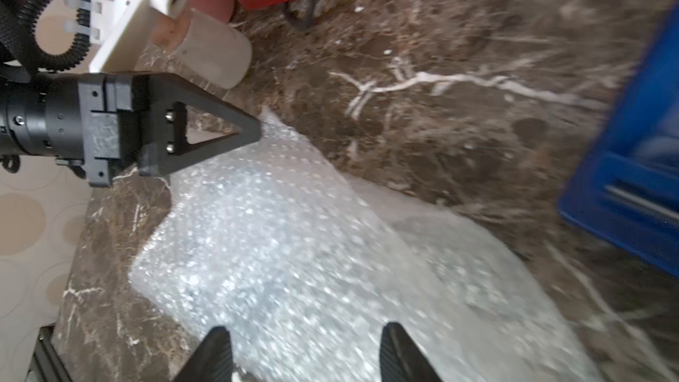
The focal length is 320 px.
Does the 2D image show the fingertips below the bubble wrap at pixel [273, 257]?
yes
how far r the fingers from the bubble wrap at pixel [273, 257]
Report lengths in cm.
9.1
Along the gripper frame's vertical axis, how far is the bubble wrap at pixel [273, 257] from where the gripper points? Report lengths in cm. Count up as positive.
-4.2
